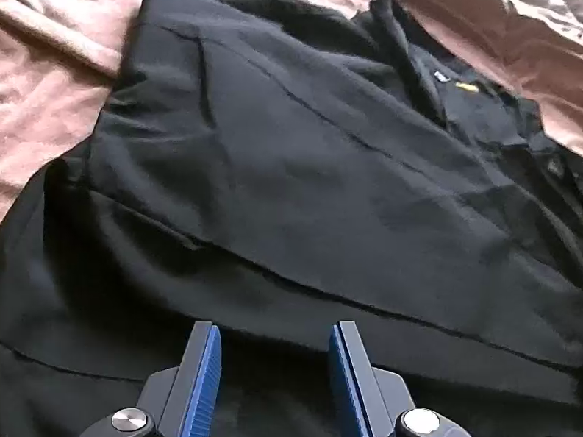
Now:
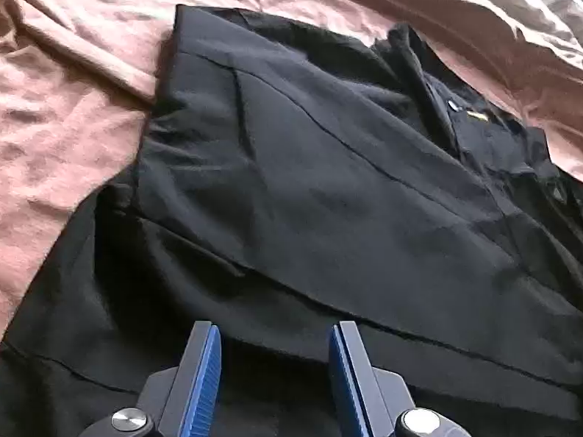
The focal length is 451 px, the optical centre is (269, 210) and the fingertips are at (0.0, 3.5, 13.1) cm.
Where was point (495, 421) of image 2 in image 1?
[485, 405]
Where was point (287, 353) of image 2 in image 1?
[252, 334]
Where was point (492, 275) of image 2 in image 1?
[481, 250]
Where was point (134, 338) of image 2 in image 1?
[84, 316]
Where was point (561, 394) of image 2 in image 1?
[558, 376]
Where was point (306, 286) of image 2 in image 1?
[272, 261]
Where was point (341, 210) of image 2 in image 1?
[313, 181]
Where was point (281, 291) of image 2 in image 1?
[243, 266]
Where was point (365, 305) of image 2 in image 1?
[338, 282]
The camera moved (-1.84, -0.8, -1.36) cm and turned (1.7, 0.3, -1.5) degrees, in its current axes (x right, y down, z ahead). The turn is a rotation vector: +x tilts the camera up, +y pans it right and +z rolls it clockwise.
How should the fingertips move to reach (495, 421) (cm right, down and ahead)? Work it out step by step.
Match in image 1: (485, 405)
Lens distortion: too large to triangulate
Estimated depth ~ 20.9 cm
Right of the camera ~ 12.6 cm
Down from the camera ~ 11.8 cm
From the fingertips = (right, down, depth) - fingertips = (12.6, 11.8, 20.9) - (0.0, 3.5, 13.1) = (12.6, 8.3, 7.8) cm
Would closing now pinch that exact spot? no
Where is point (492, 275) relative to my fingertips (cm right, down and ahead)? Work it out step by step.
Match in image 1: (481, 250)
Lens distortion: too large to triangulate
Estimated depth ~ 28.1 cm
Right of the camera ~ 15.3 cm
Down from the camera ~ 4.5 cm
From the fingertips = (right, down, depth) - fingertips = (15.3, 4.5, 28.1) - (0.0, 3.5, 13.1) = (15.3, 1.0, 15.0) cm
Would closing now pinch that exact spot? no
